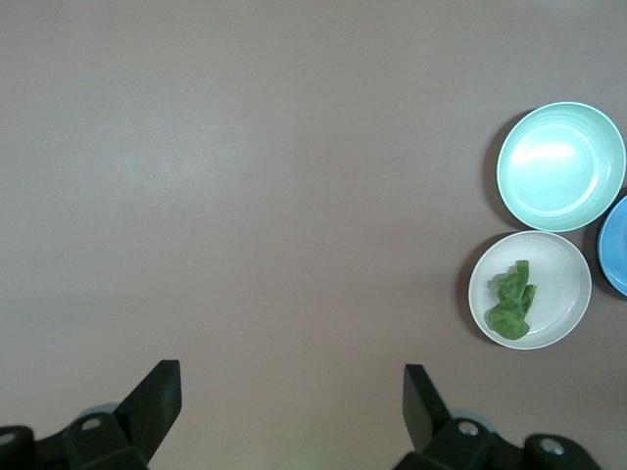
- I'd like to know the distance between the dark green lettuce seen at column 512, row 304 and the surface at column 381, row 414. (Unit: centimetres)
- ~29.2cm
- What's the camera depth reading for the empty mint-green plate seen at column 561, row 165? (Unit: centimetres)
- ~59.8cm
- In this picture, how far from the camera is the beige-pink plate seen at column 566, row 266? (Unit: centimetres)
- ~61.1cm
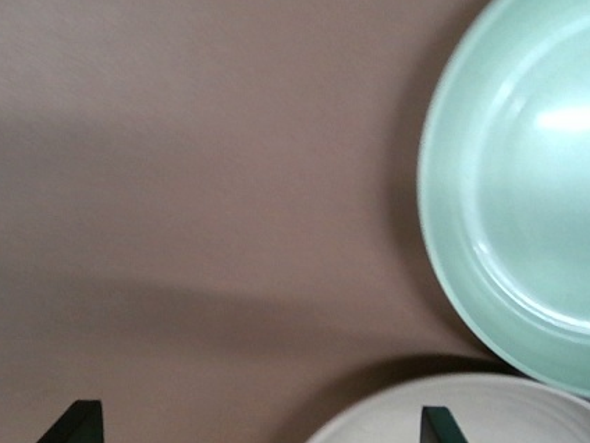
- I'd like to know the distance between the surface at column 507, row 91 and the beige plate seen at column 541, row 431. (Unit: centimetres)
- ~15.9cm
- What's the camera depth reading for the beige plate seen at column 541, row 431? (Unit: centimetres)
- ~25.3cm
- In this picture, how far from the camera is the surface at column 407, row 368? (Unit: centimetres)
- ~26.5cm
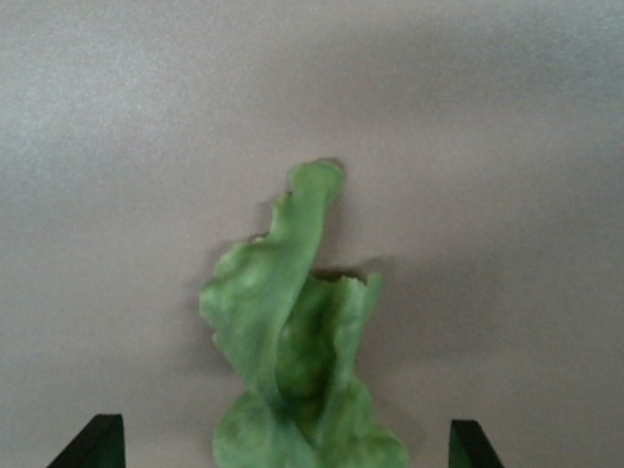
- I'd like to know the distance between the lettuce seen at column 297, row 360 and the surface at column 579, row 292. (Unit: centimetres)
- ~10.7cm
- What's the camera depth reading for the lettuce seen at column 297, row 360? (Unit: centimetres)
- ~18.5cm
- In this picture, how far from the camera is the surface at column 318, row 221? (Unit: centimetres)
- ~18.1cm
